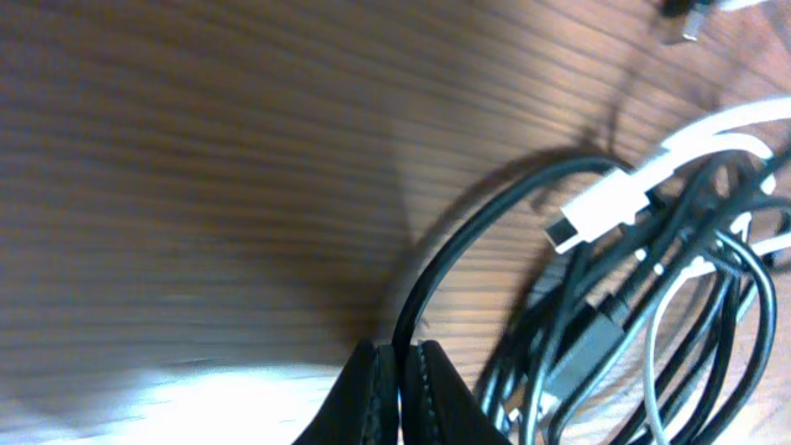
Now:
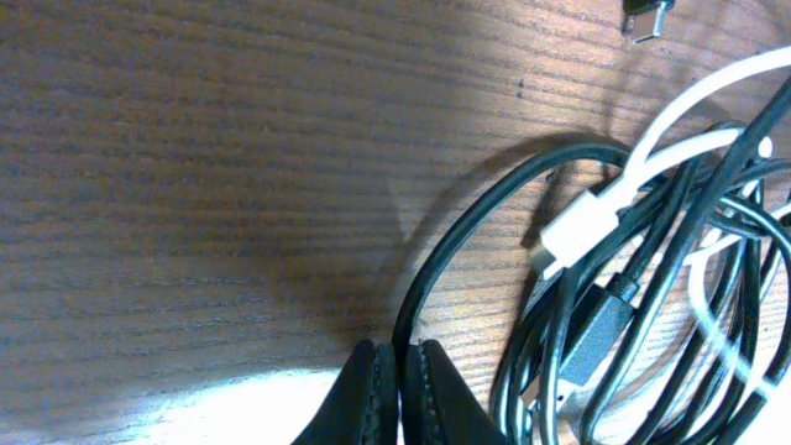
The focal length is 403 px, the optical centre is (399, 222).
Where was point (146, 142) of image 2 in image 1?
[332, 166]
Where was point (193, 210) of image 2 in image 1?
[352, 225]
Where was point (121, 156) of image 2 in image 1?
[311, 175]
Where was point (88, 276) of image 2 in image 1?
[263, 274]
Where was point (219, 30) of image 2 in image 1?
[406, 77]
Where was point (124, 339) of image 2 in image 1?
[276, 329]
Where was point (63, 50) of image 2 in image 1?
[292, 85]
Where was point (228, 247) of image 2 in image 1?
[370, 258]
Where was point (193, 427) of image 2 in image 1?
[308, 408]
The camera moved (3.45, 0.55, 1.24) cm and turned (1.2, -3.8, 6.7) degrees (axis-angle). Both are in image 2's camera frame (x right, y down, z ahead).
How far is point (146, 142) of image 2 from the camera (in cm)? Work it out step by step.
In image 1: (332, 166)
Lens distortion: small
Corrected for the turn = (332, 166) rotated by (-1.2, 3.8, -6.7) degrees = (354, 182)
Disparity in x = 354 - 146 = 208 px
Pixels from centre = 354 - 399 = -45 px
Depth = (focal length × move right - pixels from centre × move ahead) / disparity = (403 × 3.45 - (-45) × 1.24) / 208 = (1390.35 - (-55.8)) / 208 = 1446.15 / 208 = 7.0 cm
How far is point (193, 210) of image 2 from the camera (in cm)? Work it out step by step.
In image 1: (352, 225)
Lens distortion: small
Corrected for the turn = (352, 225) rotated by (-1.2, 3.8, -6.7) degrees = (380, 237)
Disparity in x = 380 - 193 = 187 px
Pixels from centre = 380 - 399 = -19 px
Depth = (focal length × move right - pixels from centre × move ahead) / disparity = (403 × 3.45 - (-19) × 1.24) / 187 = (1390.35 - (-23.56)) / 187 = 1413.91 / 187 = 7.6 cm
